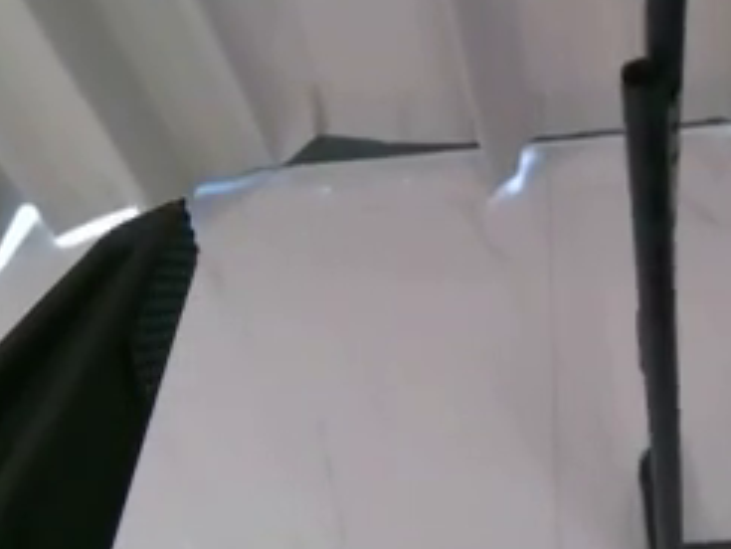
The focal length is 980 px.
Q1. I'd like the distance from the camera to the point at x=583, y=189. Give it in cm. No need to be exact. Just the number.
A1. 146

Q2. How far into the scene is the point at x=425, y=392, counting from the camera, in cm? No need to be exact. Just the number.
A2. 130

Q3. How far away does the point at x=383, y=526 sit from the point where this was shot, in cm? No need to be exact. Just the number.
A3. 118

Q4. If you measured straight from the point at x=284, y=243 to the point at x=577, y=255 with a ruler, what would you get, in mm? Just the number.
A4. 455

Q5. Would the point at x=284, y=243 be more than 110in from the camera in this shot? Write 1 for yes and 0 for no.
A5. 0

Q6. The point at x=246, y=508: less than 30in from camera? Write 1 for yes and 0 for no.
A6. 0

